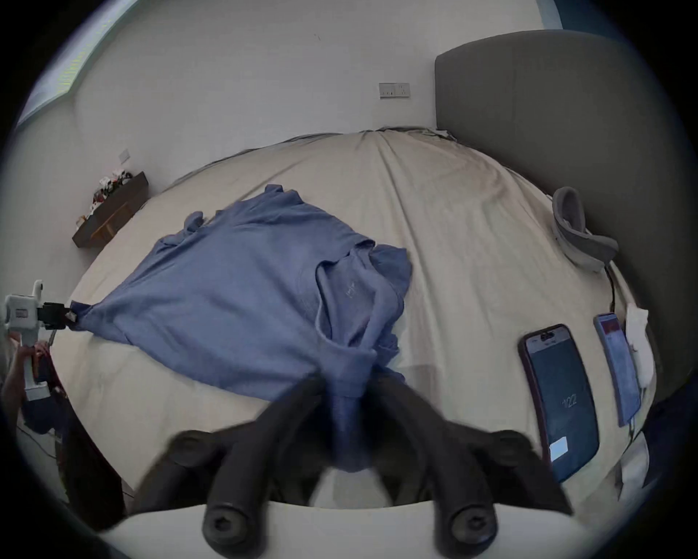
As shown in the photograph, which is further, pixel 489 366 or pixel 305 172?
pixel 305 172

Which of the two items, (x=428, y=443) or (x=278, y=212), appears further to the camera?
(x=278, y=212)

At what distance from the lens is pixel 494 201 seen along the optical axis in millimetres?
327

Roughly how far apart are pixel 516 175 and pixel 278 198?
2.146ft

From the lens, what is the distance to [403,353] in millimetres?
169

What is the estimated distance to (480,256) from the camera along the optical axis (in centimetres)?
23.6

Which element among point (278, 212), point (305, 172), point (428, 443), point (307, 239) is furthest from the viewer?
point (305, 172)

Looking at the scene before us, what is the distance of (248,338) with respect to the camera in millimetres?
171

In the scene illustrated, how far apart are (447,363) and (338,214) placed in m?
0.274

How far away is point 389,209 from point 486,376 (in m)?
0.279

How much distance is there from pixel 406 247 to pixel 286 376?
0.673ft

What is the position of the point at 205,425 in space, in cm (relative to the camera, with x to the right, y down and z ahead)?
(-13.4, 13.7, 13.1)

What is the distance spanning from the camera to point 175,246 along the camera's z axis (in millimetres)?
291

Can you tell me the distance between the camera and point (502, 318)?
175 mm

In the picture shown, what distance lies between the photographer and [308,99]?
2.890 ft

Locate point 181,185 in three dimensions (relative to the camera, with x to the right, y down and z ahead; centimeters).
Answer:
(-97.5, -55.3, 86.8)

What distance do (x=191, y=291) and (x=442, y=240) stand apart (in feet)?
1.122

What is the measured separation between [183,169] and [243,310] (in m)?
1.705

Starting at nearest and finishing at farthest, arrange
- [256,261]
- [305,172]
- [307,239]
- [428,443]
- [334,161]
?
1. [428,443]
2. [256,261]
3. [307,239]
4. [305,172]
5. [334,161]

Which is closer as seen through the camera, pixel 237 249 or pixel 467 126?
pixel 237 249

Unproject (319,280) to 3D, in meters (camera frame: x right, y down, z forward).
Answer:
(-0.029, 0.000, 0.201)

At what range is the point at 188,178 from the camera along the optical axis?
96.0cm

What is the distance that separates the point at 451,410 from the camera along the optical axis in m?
0.130
